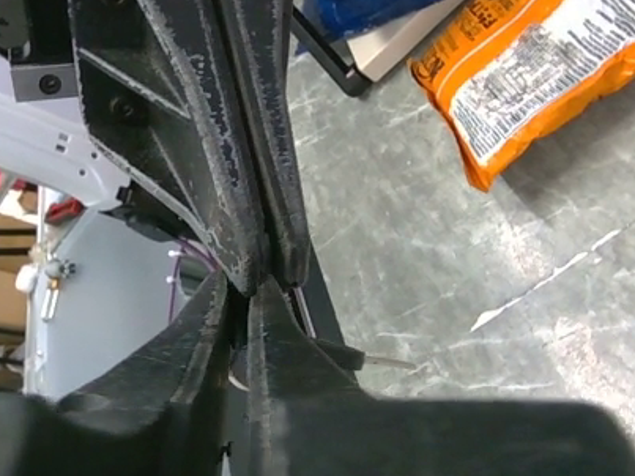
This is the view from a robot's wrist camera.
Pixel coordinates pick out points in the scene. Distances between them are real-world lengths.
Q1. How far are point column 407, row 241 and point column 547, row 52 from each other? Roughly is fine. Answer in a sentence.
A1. I'd say 17 cm.

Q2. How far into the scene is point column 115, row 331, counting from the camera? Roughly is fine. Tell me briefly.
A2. Depth: 79 cm.

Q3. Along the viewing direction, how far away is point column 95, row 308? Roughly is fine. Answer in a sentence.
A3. It's roughly 86 cm from the lens.

